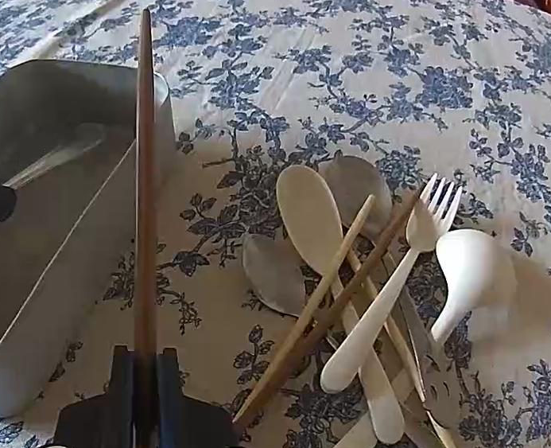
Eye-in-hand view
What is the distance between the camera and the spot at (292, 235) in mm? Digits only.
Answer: 259
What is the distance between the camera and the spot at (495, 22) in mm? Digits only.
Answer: 492
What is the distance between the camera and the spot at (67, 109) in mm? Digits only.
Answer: 309
